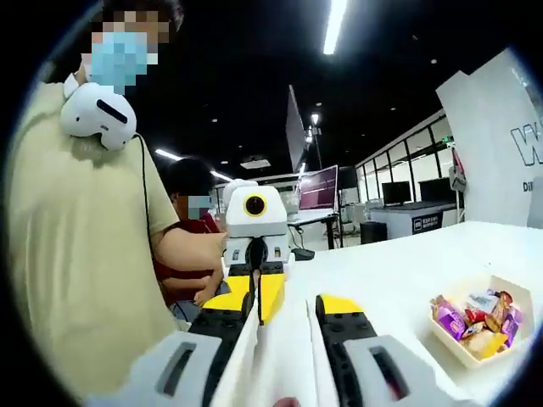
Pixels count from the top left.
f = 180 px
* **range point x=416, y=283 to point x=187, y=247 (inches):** 19
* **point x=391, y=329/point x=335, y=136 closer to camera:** point x=391, y=329
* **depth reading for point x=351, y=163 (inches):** 217
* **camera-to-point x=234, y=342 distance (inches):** 2
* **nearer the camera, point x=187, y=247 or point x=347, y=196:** point x=187, y=247
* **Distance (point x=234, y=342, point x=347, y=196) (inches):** 211
